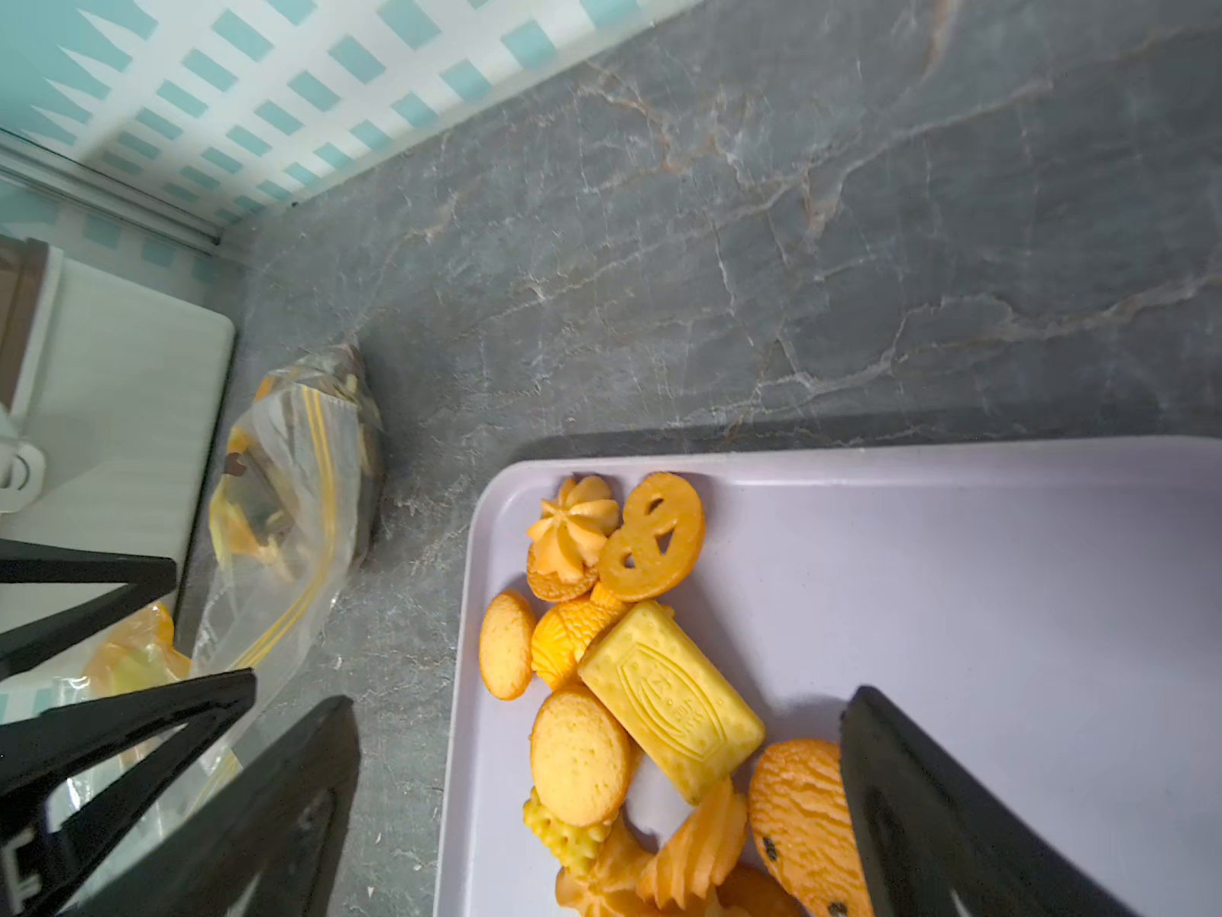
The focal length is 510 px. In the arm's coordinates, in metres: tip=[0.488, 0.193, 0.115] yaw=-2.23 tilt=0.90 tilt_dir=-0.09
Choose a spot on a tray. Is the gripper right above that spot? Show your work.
Tray: at (1080, 597)
Spot straight below the gripper: (761, 670)
Offset right in the image: about 0.085 m
Offset up in the image: about 0.023 m
Image right, in the arm's axes = (cos(yaw), sin(yaw)) = (cos(-2.23), sin(-2.23)) = (-0.612, -0.790)
Image up, in the arm's axes = (-sin(yaw), cos(yaw)) = (0.790, -0.612)
Move = offset right * image right + offset up * image up = 0.085 * (-0.612, -0.790) + 0.023 * (0.790, -0.612) = (-0.034, -0.081) m
New position = tip + move = (0.488, 0.193) + (-0.034, -0.081) = (0.454, 0.112) m
Length of the move = sqrt((-0.034)^2 + (-0.081)^2) = 0.088 m
Lined up (within 0.02 m)? 0.088 >= 0.02, so no
